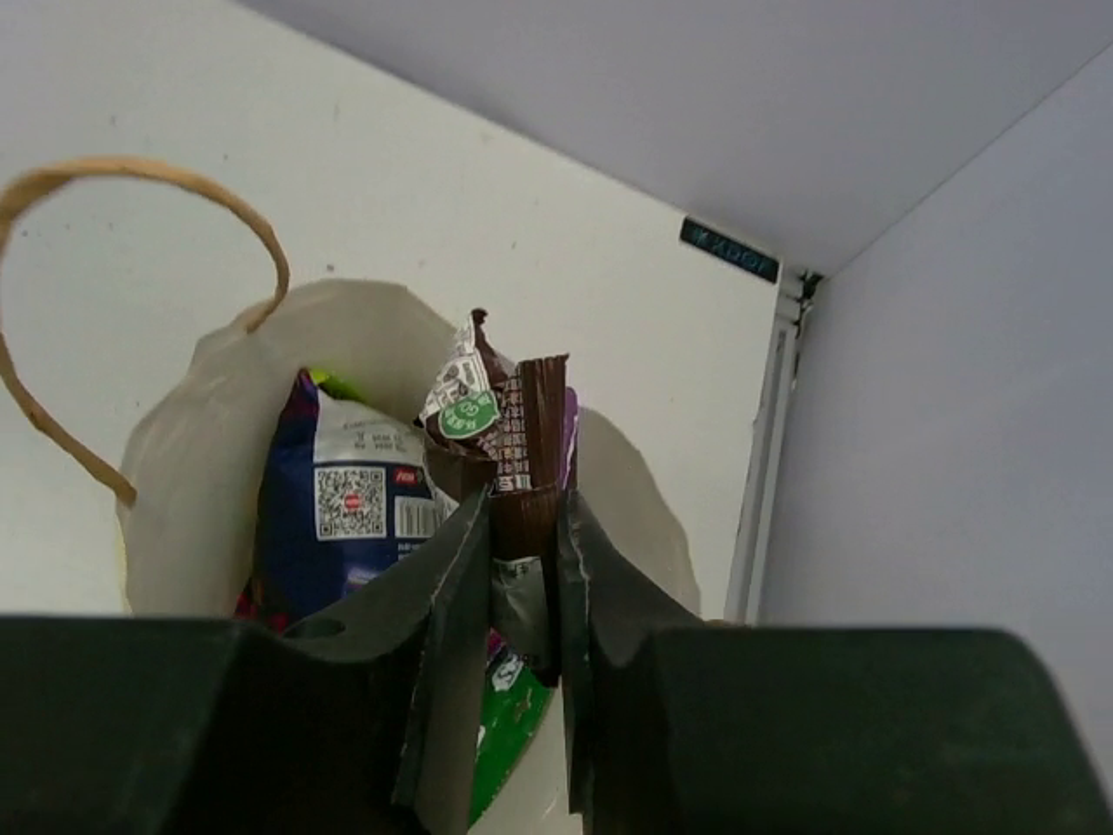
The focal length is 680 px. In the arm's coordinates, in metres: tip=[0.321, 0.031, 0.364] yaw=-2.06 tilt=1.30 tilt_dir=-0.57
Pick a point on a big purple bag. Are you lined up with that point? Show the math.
Big purple bag: at (348, 505)
Spot straight below the gripper: (528, 503)
Error right in the picture ≈ -0.041 m
Error up in the picture ≈ 0.043 m
Picture right, in the arm's axes = (cos(yaw), sin(yaw)) = (cos(-2.06), sin(-2.06)) = (-0.470, -0.883)
Picture up, in the arm's axes = (-sin(yaw), cos(yaw)) = (0.883, -0.470)
Move = error right * picture right + error up * picture up = -0.041 * (-0.470, -0.883) + 0.043 * (0.883, -0.470) = (0.057, 0.016) m
Goal = tip + move = (0.321, 0.031) + (0.057, 0.016) = (0.378, 0.047) m
Distance to move = sqrt(0.057^2 + 0.016^2) = 0.059 m
Lined up (within 0.02 m)? 0.059 >= 0.02, so no
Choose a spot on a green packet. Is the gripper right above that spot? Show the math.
Green packet: at (513, 731)
Spot straight below the gripper: (528, 503)
Error right in the picture ≈ 0.047 m (as if seen from straight overhead; perspective puts the point's pixel left of the landing spot)
Error up in the picture ≈ -0.050 m
Picture right, in the arm's axes = (cos(yaw), sin(yaw)) = (cos(-2.06), sin(-2.06)) = (-0.470, -0.883)
Picture up, in the arm's axes = (-sin(yaw), cos(yaw)) = (0.883, -0.470)
Move = error right * picture right + error up * picture up = 0.047 * (-0.470, -0.883) + (-0.050) * (0.883, -0.470) = (-0.066, -0.018) m
Goal = tip + move = (0.321, 0.031) + (-0.066, -0.018) = (0.255, 0.013) m
Distance to move = sqrt((-0.066)^2 + (-0.018)^2) = 0.068 m
Lined up (within 0.02 m)? 0.068 >= 0.02, so no
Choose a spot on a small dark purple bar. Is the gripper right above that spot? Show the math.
Small dark purple bar: at (526, 435)
Spot straight below the gripper: (528, 503)
Error right in the picture ≈ -0.003 m
Error up in the picture ≈ 0.013 m
Picture right, in the arm's axes = (cos(yaw), sin(yaw)) = (cos(-2.06), sin(-2.06)) = (-0.470, -0.883)
Picture up, in the arm's axes = (-sin(yaw), cos(yaw)) = (0.883, -0.470)
Move = error right * picture right + error up * picture up = -0.003 * (-0.470, -0.883) + 0.013 * (0.883, -0.470) = (0.013, -0.003) m
Goal = tip + move = (0.321, 0.031) + (0.013, -0.003) = (0.334, 0.028) m
Distance to move = sqrt(0.013^2 + (-0.003)^2) = 0.013 m
Lined up (within 0.02 m)? 0.013 < 0.02, so yes
